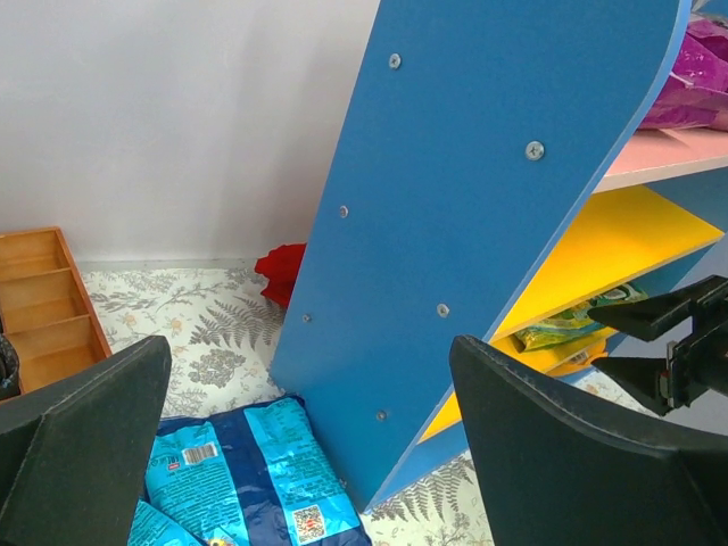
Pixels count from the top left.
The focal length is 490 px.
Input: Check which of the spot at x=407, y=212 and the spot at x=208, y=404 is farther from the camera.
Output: The spot at x=208, y=404.
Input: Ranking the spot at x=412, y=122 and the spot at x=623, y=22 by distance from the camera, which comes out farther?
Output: The spot at x=412, y=122.
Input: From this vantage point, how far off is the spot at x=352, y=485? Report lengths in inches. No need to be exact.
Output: Around 20 inches.
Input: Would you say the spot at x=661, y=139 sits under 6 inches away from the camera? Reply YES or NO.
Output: NO.
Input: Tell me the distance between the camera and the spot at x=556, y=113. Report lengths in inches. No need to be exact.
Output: Around 11 inches.
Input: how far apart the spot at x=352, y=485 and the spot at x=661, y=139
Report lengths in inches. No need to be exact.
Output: Around 16 inches.
